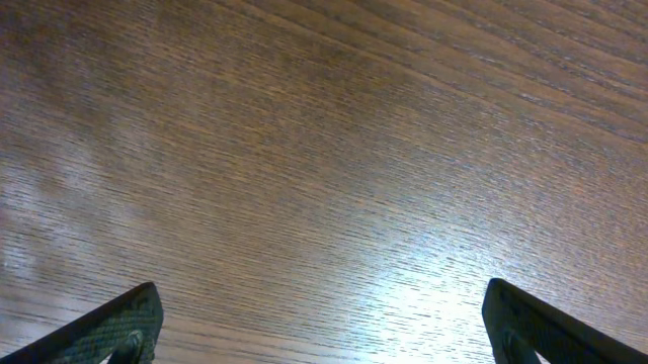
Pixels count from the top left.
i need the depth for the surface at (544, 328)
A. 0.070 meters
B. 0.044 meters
A.
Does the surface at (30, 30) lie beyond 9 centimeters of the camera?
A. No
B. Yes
B.
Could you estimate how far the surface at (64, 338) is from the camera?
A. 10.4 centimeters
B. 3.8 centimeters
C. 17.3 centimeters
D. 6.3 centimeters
D.
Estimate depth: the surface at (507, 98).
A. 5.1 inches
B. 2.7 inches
A.
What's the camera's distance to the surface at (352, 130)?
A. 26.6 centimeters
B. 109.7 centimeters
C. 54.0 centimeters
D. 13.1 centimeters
D.
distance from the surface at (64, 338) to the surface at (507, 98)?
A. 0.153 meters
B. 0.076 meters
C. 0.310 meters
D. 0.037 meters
A.
